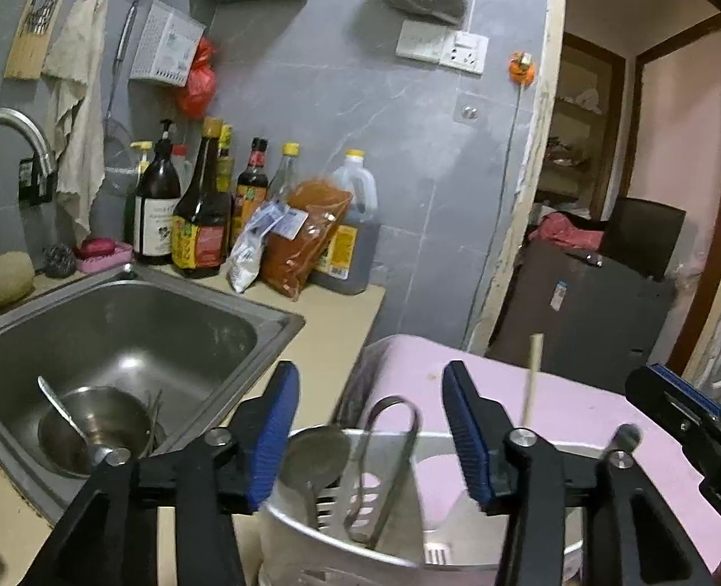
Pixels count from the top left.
### How far off is point (447, 98) from whoever took this picture? Reply in plain English.
Point (447, 98) is at a depth of 0.581 m.

### I'm wondering how far point (479, 458) is from point (635, 154). Reply in plain English.
Measured in 3D, the distance from point (635, 154) to point (479, 458) is 2.042 m.

### Guess how far point (221, 99) is from the lens. Reply in plain English.
Point (221, 99) lies at roughly 0.655 m from the camera.

### At what distance from the camera does point (547, 345) appear? Reply in plain English.
The distance between the lens and point (547, 345) is 1.109 m.

### What's the difference between how far point (635, 154) is and how far point (479, 458) is from the camera? Reply in plain English.
The additional distance from the camera to point (635, 154), beyond point (479, 458), is 1.247 m.

